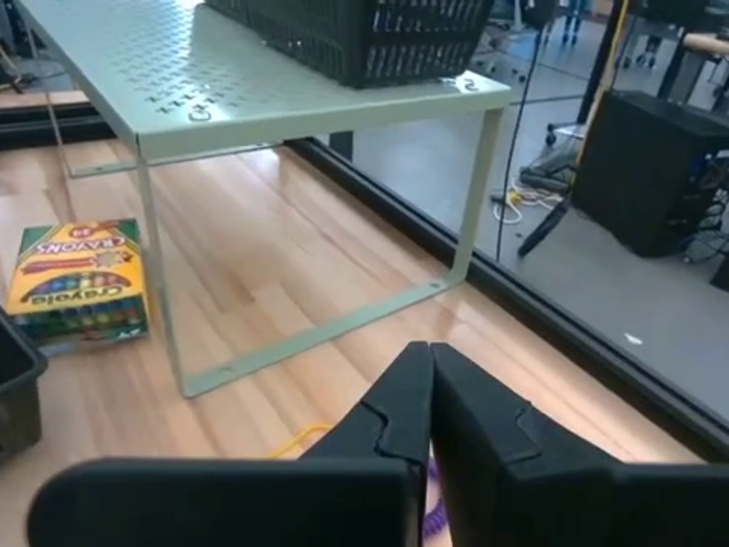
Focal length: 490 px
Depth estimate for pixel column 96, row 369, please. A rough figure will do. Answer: approximately 0.29 m
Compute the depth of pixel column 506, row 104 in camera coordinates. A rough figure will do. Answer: approximately 0.32 m
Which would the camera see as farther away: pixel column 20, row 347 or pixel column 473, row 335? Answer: pixel column 473, row 335
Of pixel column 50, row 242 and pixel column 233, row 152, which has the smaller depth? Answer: pixel column 50, row 242
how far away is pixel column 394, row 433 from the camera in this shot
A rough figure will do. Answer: approximately 0.06 m
